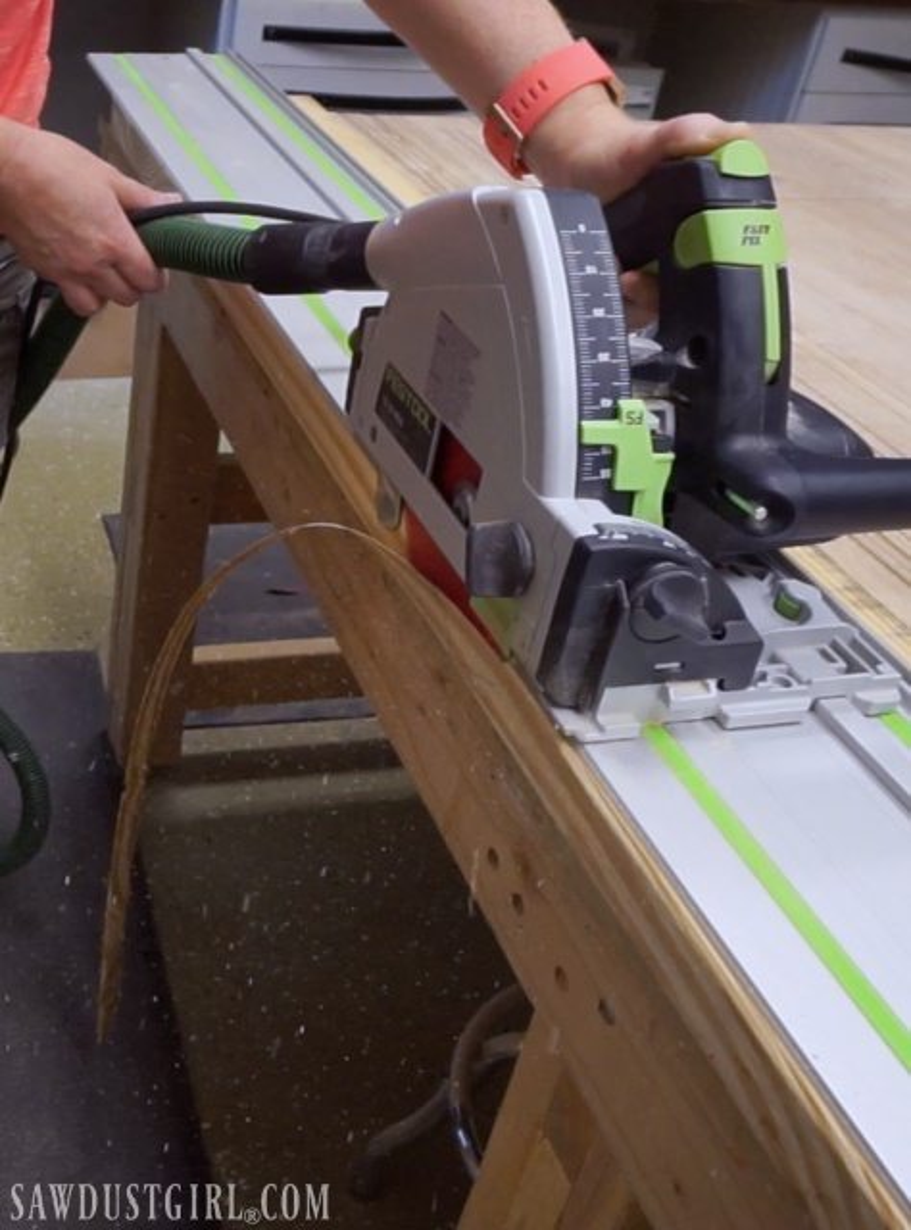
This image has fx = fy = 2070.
less depth (the green vacuum hose seen at [166, 254] vs the saw body)	saw body
